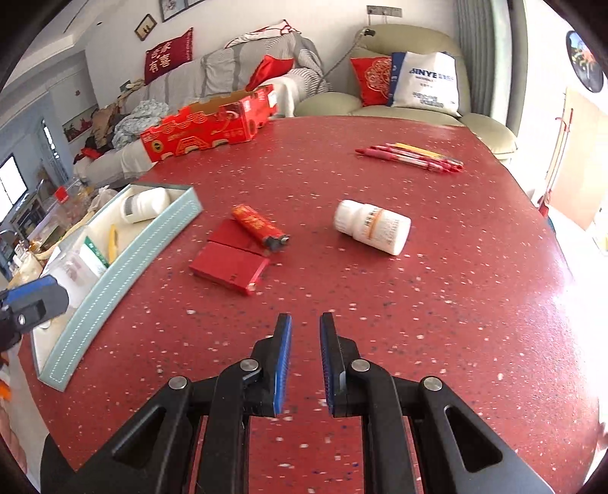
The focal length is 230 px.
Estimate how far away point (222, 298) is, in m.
0.179
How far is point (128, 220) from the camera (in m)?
0.252
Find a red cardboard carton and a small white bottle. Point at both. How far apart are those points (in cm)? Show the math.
Red cardboard carton: pixel (233, 119), depth ≈ 38.4 cm
Small white bottle: pixel (372, 225), depth ≈ 17.4 cm
Difference in the image plane ≈ 31.7 cm
Depth difference = 38.4 - 17.4 = 21.0 cm
Total distance = √(difference in the image plane² + depth difference²) = √(31.7² + 21.0²) = 38.0 cm
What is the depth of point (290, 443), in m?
0.105
